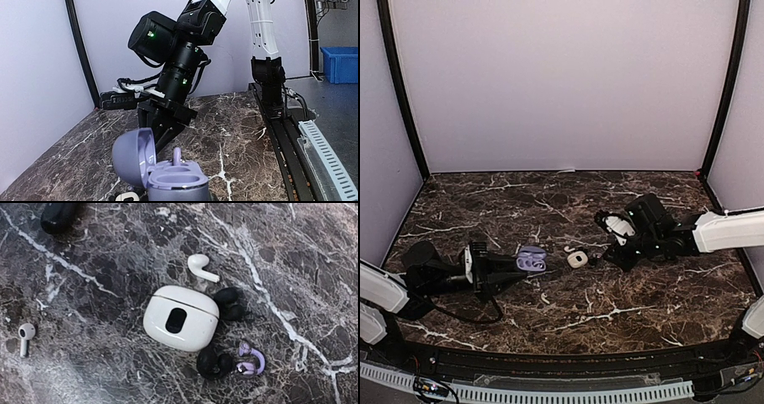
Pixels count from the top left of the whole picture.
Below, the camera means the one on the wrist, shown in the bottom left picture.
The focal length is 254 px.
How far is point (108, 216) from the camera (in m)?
0.239
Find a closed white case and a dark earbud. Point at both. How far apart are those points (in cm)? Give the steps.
Closed white case: pixel (181, 318), depth ≈ 17.7 cm
Dark earbud: pixel (213, 363), depth ≈ 17.9 cm
Gap across the image ≈ 3.9 cm
Depth gap = 17.9 - 17.7 = 0.2 cm
Straight-line distance = √(gap across the image² + depth gap²) = √(3.9² + 0.2²) = 3.9 cm
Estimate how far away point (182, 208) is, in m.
0.238
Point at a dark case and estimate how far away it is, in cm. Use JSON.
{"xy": [62, 208], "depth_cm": 22.1}
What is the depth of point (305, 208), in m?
0.235
